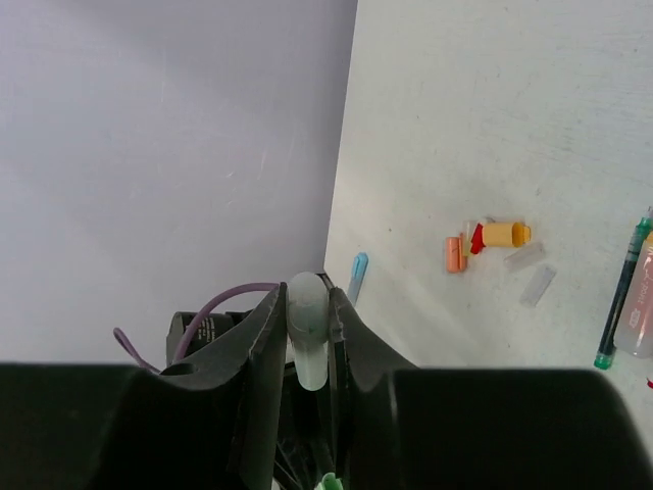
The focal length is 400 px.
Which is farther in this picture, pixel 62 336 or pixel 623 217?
pixel 62 336

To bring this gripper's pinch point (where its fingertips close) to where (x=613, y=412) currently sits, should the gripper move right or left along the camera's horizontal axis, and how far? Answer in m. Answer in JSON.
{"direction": "right", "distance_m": 0.030}

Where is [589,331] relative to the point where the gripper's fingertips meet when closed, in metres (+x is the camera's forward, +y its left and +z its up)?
(0.163, -0.214, -0.047)

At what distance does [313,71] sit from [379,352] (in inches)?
30.00

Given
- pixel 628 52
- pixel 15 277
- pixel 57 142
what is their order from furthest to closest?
pixel 15 277 > pixel 57 142 > pixel 628 52

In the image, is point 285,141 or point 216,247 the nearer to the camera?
point 285,141

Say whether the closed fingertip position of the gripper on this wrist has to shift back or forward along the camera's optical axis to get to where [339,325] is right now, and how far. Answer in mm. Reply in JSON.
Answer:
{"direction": "back", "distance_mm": 44}

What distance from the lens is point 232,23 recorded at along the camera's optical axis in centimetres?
68.0

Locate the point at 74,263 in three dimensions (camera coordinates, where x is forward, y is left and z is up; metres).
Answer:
(0.767, 0.487, -0.025)

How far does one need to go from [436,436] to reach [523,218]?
0.383 meters

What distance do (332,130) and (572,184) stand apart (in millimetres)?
567

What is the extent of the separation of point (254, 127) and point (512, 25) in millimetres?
507

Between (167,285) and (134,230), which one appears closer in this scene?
(134,230)

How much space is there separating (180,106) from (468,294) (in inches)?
23.03

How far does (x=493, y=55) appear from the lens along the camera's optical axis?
1.298 feet

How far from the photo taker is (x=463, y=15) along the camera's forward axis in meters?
0.433

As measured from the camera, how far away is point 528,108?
359 mm

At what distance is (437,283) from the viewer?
0.503m

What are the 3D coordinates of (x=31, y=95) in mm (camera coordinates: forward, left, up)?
(633, 474, 249)

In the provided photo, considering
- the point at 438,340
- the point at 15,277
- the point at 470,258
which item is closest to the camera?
the point at 470,258

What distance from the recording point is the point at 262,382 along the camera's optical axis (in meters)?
0.080

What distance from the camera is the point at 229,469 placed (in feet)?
0.209

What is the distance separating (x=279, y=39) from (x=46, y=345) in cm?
76.9

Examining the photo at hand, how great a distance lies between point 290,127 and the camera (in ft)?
2.591

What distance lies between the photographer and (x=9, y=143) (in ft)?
2.132

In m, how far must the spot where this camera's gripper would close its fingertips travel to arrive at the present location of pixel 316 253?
0.794

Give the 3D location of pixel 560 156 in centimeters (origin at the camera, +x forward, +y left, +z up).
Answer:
(33.0, -19.5, 7.9)
